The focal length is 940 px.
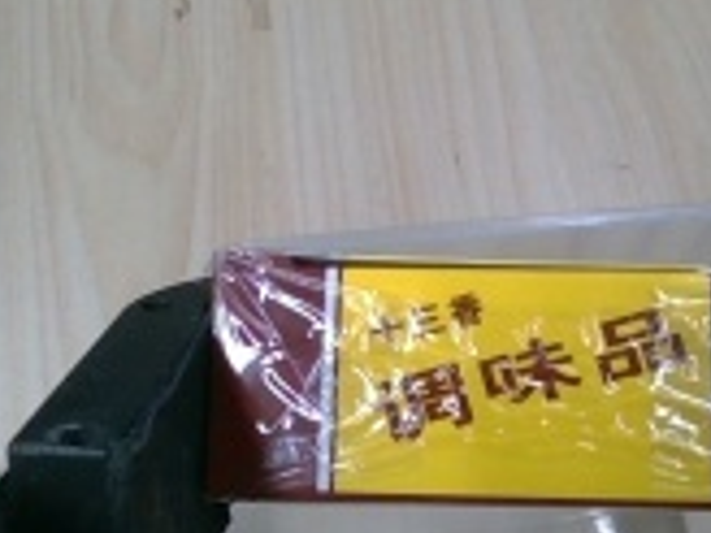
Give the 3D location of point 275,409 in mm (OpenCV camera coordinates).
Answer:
(-7, 13, 87)

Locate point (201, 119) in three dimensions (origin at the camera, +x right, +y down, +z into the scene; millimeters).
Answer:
(-47, -46, 297)

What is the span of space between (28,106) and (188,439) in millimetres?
239

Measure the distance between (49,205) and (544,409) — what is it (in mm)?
226

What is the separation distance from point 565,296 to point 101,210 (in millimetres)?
218

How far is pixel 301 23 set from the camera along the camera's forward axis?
31.5 cm

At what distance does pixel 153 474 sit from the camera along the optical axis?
0.243 feet

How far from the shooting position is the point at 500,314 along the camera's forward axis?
0.086m

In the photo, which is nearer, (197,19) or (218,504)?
(218,504)

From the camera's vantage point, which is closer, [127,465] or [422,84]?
[127,465]

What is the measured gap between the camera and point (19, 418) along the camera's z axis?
0.254m

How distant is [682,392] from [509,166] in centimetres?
21.5

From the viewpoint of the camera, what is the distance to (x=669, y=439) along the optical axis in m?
0.084

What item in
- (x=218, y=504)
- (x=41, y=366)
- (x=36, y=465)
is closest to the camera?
(x=36, y=465)

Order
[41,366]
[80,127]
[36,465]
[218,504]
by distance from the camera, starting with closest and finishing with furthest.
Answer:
1. [36,465]
2. [218,504]
3. [41,366]
4. [80,127]

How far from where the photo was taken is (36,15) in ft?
1.021

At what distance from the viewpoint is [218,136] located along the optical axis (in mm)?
294

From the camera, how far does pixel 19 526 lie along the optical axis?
6.9 centimetres

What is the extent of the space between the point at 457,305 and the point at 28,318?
20.6 cm

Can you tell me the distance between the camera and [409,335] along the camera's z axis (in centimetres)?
8.6

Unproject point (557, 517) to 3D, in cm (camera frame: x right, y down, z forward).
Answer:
(5.4, 6.7, 24.7)

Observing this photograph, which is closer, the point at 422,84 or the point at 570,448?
the point at 570,448
